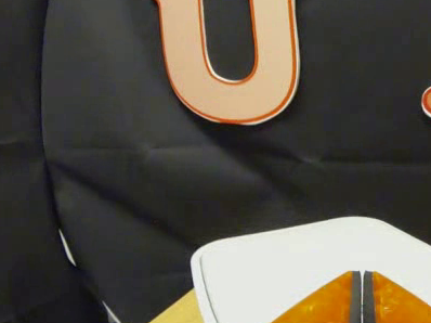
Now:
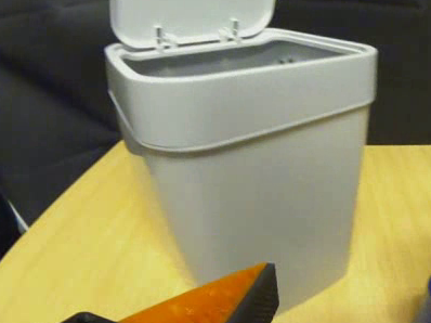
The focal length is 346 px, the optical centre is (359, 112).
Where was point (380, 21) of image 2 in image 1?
out of view
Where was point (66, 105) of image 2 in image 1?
[158, 237]
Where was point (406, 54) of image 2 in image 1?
out of view
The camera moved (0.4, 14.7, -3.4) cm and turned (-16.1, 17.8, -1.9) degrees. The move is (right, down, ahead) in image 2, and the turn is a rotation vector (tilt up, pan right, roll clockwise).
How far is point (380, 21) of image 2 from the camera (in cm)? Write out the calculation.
Same point in image 1: out of view, so can't triangulate
Depth by eye ≈ 57.5 cm
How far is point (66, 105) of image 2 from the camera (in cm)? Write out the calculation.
Same point in image 1: (158, 237)
Lens distortion: too large to triangulate
Depth by eye ≈ 55.1 cm
